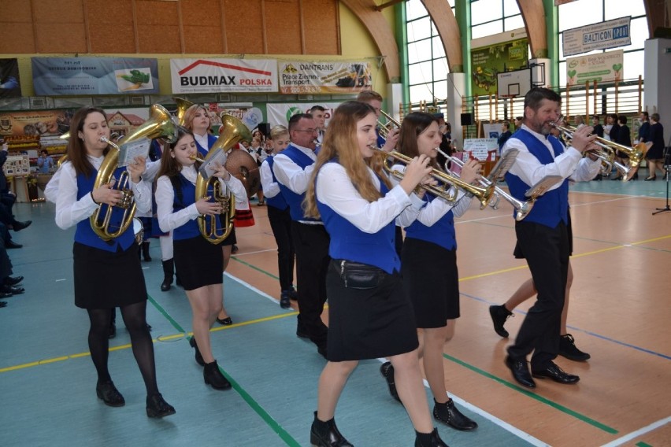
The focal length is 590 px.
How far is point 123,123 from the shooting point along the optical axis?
72.1ft

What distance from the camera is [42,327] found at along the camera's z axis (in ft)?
18.4

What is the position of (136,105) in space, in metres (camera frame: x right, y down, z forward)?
(-7.70, -4.59, 22.66)

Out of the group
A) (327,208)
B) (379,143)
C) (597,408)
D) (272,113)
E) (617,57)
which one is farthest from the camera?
(272,113)

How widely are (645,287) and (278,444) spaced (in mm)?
4308

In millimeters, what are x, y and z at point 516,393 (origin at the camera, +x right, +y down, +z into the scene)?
(1154, 1083, 3734)

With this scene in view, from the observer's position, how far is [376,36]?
2653cm

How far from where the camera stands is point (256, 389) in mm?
3984

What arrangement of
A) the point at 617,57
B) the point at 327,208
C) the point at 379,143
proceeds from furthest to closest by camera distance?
the point at 617,57, the point at 379,143, the point at 327,208

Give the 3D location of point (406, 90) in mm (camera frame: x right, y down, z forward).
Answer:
(3346, -6267, 27469)

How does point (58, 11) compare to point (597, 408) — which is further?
point (58, 11)

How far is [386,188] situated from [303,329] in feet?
7.68

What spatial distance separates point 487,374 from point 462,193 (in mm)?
1515

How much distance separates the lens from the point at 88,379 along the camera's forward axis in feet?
14.2

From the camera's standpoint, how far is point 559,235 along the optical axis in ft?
12.1

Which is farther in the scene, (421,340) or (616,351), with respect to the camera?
(616,351)

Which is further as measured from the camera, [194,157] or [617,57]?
[617,57]

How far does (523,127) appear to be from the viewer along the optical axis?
3.87 metres

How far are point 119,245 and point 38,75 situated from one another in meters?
20.0

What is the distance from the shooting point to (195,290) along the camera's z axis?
3.91m

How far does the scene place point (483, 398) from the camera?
3.67 meters

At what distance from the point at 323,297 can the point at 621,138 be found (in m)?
14.0

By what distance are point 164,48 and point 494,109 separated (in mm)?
13240
